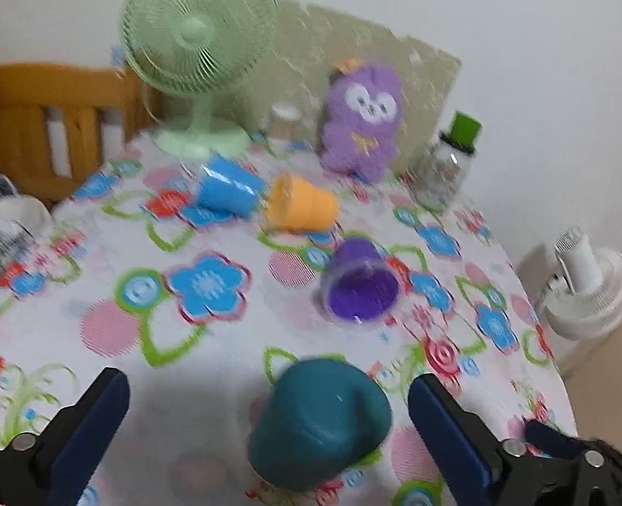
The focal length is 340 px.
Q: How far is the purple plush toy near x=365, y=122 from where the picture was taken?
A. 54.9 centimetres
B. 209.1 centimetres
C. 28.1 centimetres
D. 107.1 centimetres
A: A
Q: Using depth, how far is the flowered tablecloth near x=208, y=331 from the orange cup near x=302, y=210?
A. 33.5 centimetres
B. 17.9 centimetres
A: B
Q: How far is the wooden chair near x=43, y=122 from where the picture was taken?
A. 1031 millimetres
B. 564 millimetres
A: B
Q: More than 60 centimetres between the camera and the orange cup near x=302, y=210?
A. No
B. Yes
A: A
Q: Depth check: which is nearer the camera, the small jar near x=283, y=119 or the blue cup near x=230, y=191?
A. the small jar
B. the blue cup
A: B
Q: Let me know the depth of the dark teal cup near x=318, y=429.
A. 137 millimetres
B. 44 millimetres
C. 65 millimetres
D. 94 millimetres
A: A
